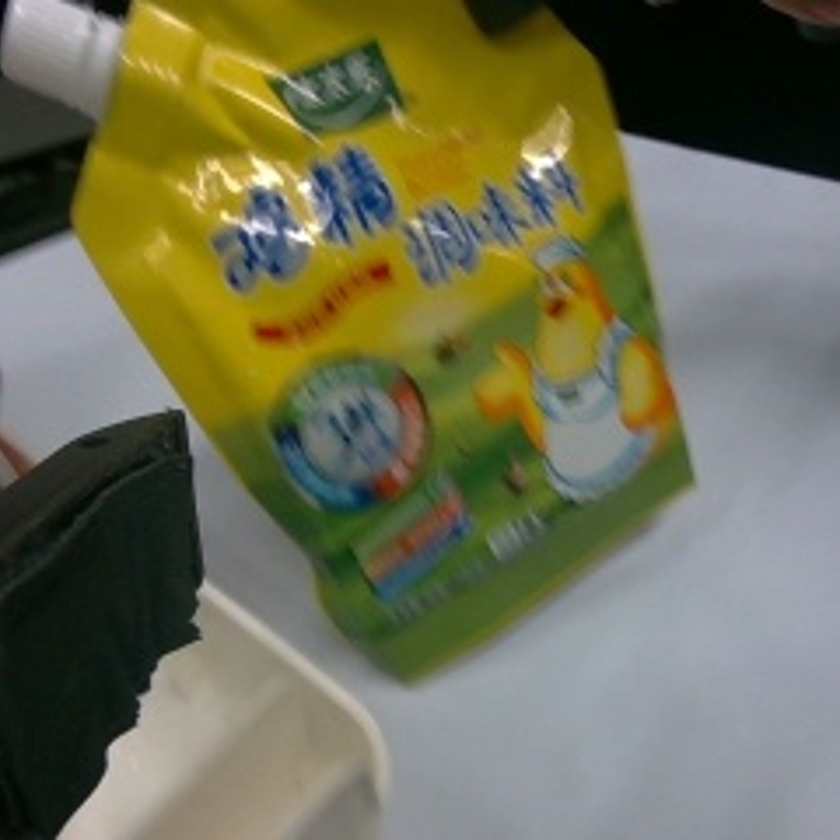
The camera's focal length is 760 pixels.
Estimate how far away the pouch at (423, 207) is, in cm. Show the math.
Actual size ≈ 14.5 cm
Edges: (168, 377), (602, 88)
Size in the image = √((602 - 168)² + (377 - 88)²) = 521 px
Depth = focal length × actual size / size in the image = 760 × 14.5 / 521 = 21.2 cm
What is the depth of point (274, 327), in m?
0.193
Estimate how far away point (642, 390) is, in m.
0.238
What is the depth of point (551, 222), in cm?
21.5
